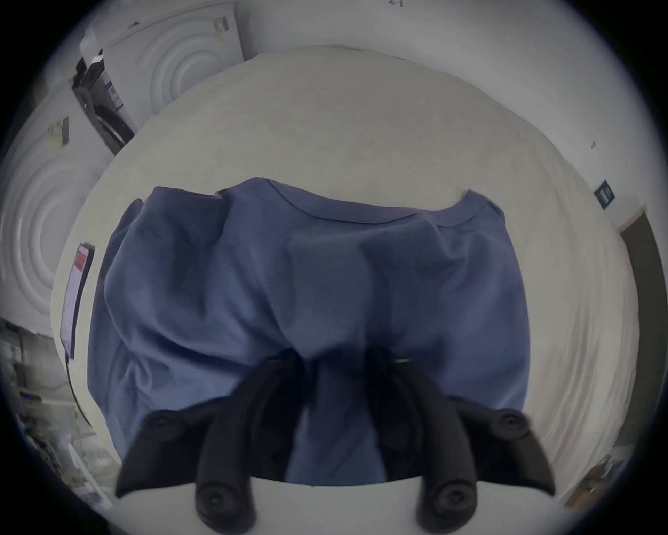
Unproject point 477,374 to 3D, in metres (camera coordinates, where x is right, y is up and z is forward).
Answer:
(0.119, -0.088, 0.121)

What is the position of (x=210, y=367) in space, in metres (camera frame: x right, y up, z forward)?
(-0.098, -0.079, 0.125)

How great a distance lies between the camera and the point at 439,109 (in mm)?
210

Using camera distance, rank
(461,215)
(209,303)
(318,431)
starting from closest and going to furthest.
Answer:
1. (318,431)
2. (209,303)
3. (461,215)

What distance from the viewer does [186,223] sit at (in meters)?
0.142

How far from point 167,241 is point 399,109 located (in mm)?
300

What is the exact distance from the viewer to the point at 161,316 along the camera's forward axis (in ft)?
0.397

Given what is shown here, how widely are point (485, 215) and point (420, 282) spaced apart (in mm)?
119

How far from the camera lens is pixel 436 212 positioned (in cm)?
13.4

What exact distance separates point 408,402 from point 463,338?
85 mm

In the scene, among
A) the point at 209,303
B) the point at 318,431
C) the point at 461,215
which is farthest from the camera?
the point at 461,215

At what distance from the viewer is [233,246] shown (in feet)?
0.465

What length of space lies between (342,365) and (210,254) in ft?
0.444

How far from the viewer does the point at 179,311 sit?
126 millimetres

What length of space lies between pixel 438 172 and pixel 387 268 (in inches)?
4.10

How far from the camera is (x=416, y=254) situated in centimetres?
14.1

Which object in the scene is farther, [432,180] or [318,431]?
[432,180]

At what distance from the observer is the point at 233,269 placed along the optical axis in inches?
5.40

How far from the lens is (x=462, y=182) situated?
0.490 feet

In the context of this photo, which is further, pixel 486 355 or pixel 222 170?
pixel 222 170

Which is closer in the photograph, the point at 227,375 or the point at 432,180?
the point at 227,375

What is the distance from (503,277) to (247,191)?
9.51 inches

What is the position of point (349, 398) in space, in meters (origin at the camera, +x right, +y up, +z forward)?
(0.010, -0.090, 0.118)
